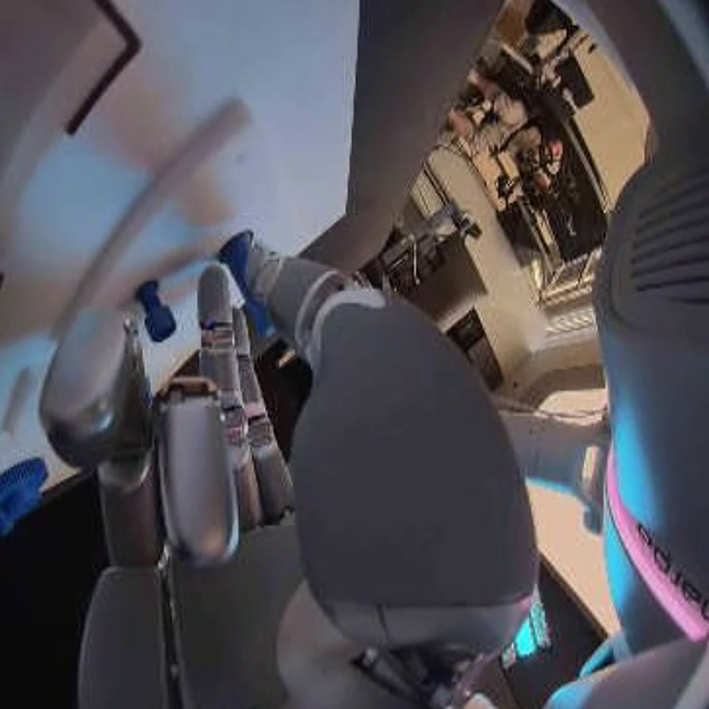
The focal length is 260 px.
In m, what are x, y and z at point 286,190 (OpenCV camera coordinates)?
(-0.032, -0.067, 0.121)

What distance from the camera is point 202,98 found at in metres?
0.051

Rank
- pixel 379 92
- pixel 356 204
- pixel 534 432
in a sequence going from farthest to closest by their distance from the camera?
pixel 534 432 → pixel 356 204 → pixel 379 92

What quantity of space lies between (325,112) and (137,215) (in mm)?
80

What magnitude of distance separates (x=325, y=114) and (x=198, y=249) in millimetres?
73

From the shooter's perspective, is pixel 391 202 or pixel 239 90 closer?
pixel 239 90

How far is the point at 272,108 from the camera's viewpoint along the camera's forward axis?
2.87 inches

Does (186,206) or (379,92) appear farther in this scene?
(379,92)

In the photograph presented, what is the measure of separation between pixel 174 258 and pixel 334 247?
0.212m

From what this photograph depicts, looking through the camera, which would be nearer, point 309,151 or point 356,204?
point 309,151

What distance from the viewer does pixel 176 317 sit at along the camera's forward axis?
5.14 inches

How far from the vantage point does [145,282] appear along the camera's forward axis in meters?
0.085

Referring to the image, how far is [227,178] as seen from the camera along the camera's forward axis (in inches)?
3.27

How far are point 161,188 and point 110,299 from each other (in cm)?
4.5

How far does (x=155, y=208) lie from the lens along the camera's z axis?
0.064 metres

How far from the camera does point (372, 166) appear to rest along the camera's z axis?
178 mm

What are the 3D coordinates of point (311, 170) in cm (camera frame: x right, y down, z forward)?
(-2.0, -7.7, 12.4)

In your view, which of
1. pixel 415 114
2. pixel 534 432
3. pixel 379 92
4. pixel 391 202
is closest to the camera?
pixel 379 92

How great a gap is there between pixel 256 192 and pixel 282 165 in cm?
1.5

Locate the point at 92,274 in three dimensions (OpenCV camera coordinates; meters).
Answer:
(-0.087, -0.024, 0.058)

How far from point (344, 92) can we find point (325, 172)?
0.048 m

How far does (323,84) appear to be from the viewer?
0.080 meters

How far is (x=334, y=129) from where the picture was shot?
0.354 ft
